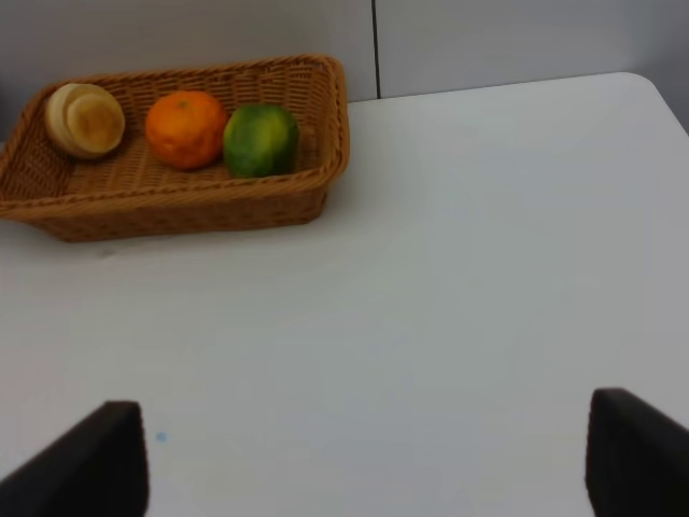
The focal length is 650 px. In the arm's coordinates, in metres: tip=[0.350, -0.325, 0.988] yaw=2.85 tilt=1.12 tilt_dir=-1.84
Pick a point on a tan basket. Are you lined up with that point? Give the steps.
Tan basket: at (125, 194)
Going straight down, the gripper lands: below the image
Error right in the image ≈ -0.186 m
Error up in the image ≈ 0.319 m
Image right, in the arm's axes = (cos(yaw), sin(yaw)) = (cos(2.85), sin(2.85)) = (-0.958, 0.287)
Image up, in the arm's axes = (-sin(yaw), cos(yaw)) = (-0.287, -0.958)
Move = error right × image right + error up × image up = -0.186 × (-0.958, 0.287) + 0.319 × (-0.287, -0.958) = (0.087, -0.359) m
Target = tip + move = (0.350, -0.325) + (0.087, -0.359) = (0.437, -0.684) m
Length of the move = √(0.087² + (-0.359)²) = 0.369 m
Lined up (within 0.02 m)? 0.369 ≥ 0.02, so no
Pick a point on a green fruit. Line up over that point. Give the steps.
Green fruit: at (262, 131)
Going straight down, the gripper lands: below the image
Error right in the image ≈ -0.084 m
Error up in the image ≈ 0.383 m
Image right, in the arm's axes = (cos(yaw), sin(yaw)) = (cos(2.85), sin(2.85)) = (-0.958, 0.287)
Image up, in the arm's axes = (-sin(yaw), cos(yaw)) = (-0.287, -0.958)
Move = error right × image right + error up × image up = -0.084 × (-0.958, 0.287) + 0.383 × (-0.287, -0.958) = (-0.029, -0.391) m
Target = tip + move = (0.350, -0.325) + (-0.029, -0.391) = (0.321, -0.716) m
Length of the move = √((-0.029)² + (-0.391)²) = 0.392 m
Lined up before moving (within 0.02 m)? 0.392 ≥ 0.02, so no
